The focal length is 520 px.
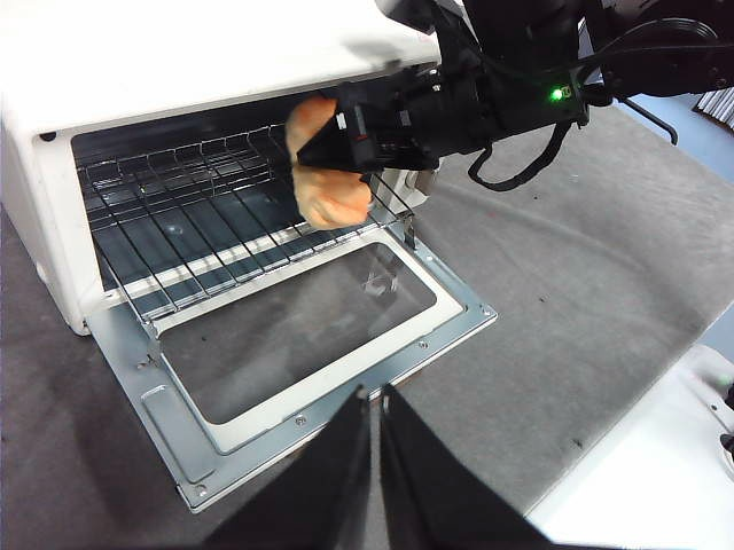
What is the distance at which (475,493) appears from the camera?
75mm

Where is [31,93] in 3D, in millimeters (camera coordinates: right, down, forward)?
(-173, -92, 262)

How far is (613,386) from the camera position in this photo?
0.497 metres

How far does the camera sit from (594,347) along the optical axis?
0.526m

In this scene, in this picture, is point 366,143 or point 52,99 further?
point 366,143

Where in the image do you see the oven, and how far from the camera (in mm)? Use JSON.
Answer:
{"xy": [172, 59], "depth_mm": 311}

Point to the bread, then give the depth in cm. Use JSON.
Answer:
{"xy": [327, 189], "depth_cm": 39.6}

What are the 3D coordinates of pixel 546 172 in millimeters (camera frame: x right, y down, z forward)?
(238, -144, 728)

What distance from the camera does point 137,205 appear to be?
470 millimetres

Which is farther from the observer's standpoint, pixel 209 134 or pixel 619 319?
pixel 619 319

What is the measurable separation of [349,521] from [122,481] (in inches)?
12.60

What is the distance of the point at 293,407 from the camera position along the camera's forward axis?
1.193 feet

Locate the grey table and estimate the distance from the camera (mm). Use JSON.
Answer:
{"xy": [574, 288], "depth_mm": 579}

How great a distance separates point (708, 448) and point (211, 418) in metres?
0.432

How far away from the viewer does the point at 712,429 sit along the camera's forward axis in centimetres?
48.8

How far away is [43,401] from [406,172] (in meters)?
0.355

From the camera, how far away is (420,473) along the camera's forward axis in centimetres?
8.0

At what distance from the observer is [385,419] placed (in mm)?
100

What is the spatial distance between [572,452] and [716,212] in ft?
1.712
